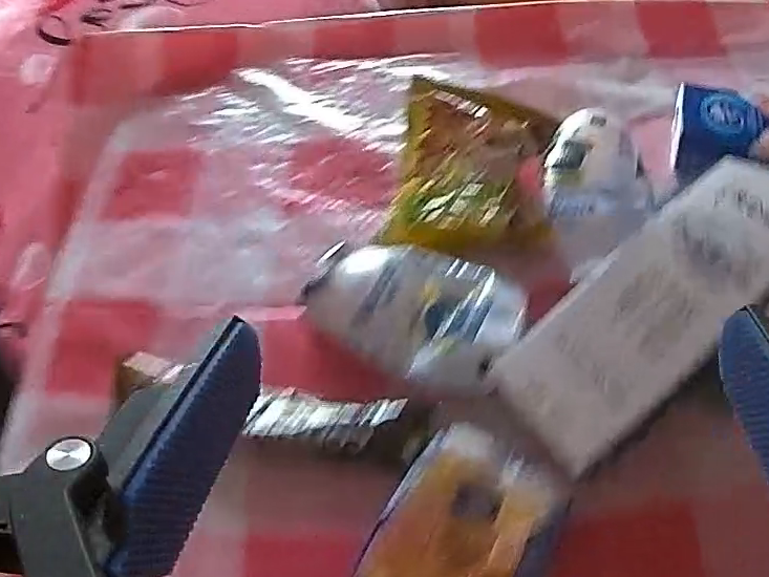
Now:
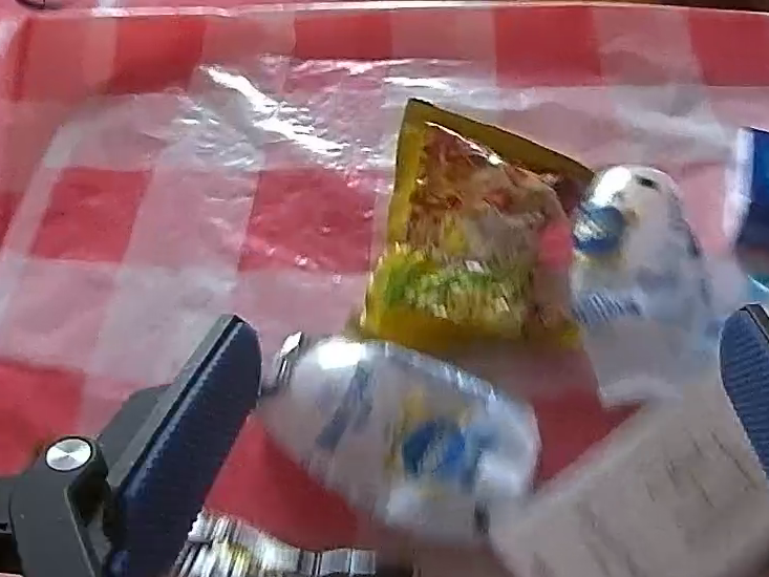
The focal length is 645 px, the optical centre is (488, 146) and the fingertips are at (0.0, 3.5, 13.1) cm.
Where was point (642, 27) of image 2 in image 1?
[599, 16]
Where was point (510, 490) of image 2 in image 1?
[506, 340]
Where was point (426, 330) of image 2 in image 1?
[435, 238]
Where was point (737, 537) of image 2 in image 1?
[681, 349]
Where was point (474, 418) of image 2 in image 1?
[475, 294]
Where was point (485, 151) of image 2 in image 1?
[475, 107]
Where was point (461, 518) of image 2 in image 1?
[468, 370]
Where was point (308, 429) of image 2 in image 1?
[346, 313]
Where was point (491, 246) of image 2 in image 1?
[482, 173]
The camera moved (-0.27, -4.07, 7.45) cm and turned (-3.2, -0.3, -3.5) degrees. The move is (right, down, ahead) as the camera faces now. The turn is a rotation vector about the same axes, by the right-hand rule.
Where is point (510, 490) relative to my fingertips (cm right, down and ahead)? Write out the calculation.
Match in image 1: (506, 340)
Lens distortion: too large to triangulate
Estimated depth ≈ 17.2 cm
Right of the camera ≈ 0.6 cm
Down from the camera ≈ 10.2 cm
Offset = (right, down, depth) - fingertips = (0.6, 10.2, 17.2) - (0.0, 3.5, 13.1) = (0.6, 6.7, 4.1) cm
Is that point where the fingertips would close? no
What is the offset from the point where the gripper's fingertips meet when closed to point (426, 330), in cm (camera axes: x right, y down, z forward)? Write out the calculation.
Match in image 1: (435, 238)
Lens distortion: small
Without the rotation = (435, 238) rotated by (3.2, 0.3, 3.5) degrees = (434, 198)
Disparity in y = 198 - 330 = -132 px
Pixels from centre = 198 - 146 = 52 px
Depth = (focal length * move down - pixels from centre * move ahead) / disparity = (645 * (-4.07) - 52 * 7.45) / (-132) = (-2625.15 - 387.4) / (-132) = -3012.55 / (-132) = 22.8 cm
Right of the camera ≈ -2.3 cm
Down from the camera ≈ 6.8 cm
Offset = (right, down, depth) - fingertips = (-2.3, 6.8, 22.8) - (0.0, 3.5, 13.1) = (-2.3, 3.3, 9.7) cm
Is that point where the fingertips would close? no
